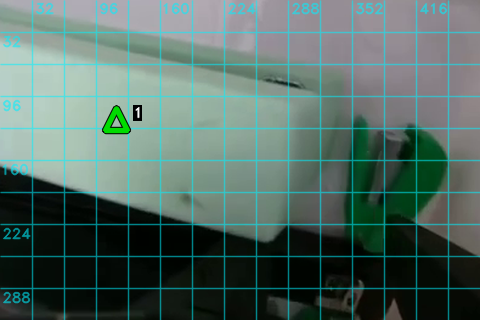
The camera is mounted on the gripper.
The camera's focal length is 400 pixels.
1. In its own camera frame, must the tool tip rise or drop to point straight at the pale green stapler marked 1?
Head up to aim at the pale green stapler marked 1.
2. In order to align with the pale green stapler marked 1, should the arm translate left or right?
For the pale green stapler marked 1, it's left.
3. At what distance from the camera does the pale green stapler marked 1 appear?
7.6 cm, roughly.
